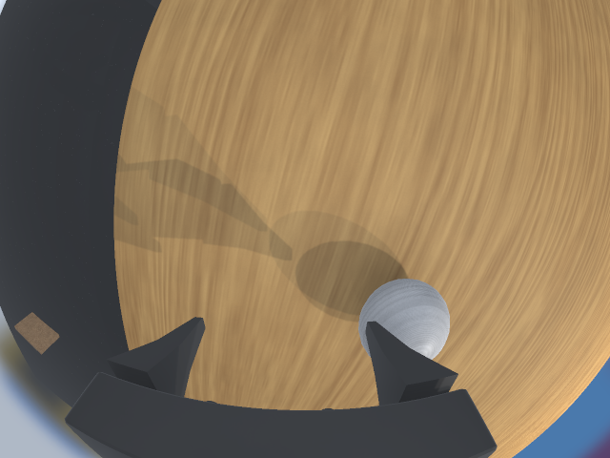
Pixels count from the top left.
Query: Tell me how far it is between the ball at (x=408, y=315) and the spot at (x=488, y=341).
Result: 15.3 centimetres
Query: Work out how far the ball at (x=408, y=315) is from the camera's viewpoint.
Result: 11.4 centimetres
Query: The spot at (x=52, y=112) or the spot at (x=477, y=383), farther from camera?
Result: the spot at (x=52, y=112)
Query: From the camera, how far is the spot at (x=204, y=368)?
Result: 19.4 centimetres
